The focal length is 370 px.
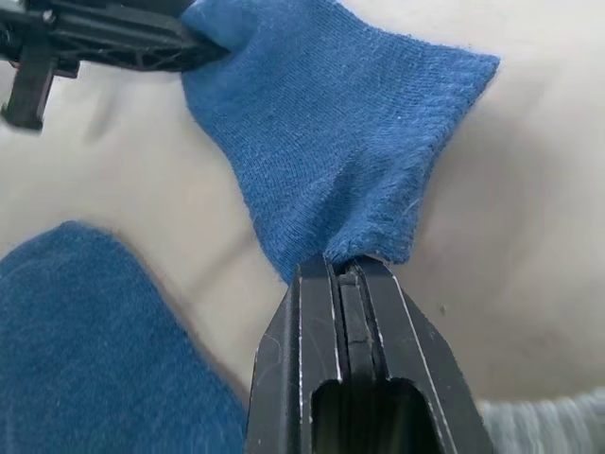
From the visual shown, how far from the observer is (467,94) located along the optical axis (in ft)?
0.33

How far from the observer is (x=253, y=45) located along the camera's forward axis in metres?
0.16

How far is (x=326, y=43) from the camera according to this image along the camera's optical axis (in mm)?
147

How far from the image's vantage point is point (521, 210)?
4.04 inches

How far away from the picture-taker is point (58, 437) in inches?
4.36

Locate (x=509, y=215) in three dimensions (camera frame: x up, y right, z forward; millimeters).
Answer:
(3, 59, 103)

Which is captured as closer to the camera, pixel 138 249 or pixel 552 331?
pixel 552 331

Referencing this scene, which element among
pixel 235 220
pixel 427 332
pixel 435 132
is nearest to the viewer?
pixel 427 332

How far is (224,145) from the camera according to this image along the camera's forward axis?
0.15 meters

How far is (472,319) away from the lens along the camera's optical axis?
0.314 feet

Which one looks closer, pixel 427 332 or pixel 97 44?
pixel 427 332

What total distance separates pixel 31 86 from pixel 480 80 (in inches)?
6.60

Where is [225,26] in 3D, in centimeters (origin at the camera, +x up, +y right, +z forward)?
(8.7, -3.1, 16.0)

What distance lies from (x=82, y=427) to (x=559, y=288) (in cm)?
14.1

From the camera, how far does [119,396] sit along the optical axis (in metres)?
0.12

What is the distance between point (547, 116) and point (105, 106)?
0.21 meters

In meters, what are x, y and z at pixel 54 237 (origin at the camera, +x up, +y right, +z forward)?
(-0.005, -0.109, 0.165)

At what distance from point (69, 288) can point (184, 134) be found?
8.2 cm

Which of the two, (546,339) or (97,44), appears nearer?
(546,339)

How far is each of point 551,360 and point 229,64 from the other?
0.16 metres

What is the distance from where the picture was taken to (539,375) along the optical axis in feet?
0.28

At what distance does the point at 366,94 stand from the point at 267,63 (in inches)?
2.07

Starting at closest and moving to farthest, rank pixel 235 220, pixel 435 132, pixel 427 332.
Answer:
pixel 427 332, pixel 435 132, pixel 235 220
